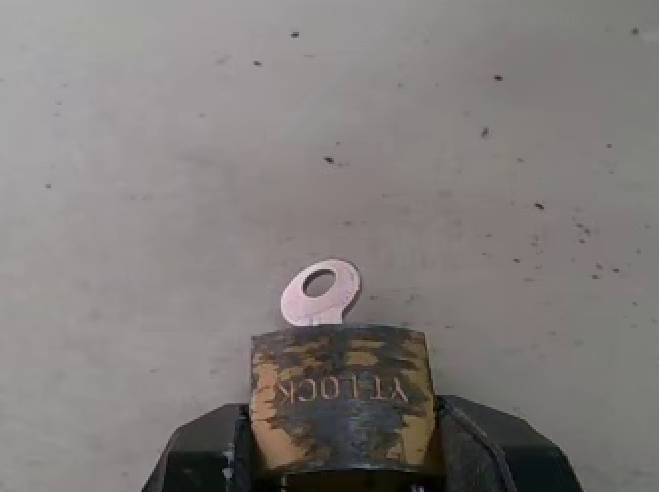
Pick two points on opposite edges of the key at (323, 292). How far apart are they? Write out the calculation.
Real size ≈ 1.1 cm
Opposite edges: (283, 292), (359, 292)
Size in the image = 359 − 283 = 76 px
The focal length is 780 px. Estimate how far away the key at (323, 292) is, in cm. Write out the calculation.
Distance from the camera = focal length × real size ÷ size in the image = 780 × 1.1 ÷ 76 = 11.3 cm
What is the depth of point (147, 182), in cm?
13.8
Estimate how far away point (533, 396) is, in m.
0.108
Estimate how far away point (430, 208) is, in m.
0.132
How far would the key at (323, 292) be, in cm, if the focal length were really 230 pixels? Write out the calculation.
Distance from the camera = focal length × real size ÷ size in the image = 230 × 1.1 ÷ 76 = 3.3 cm
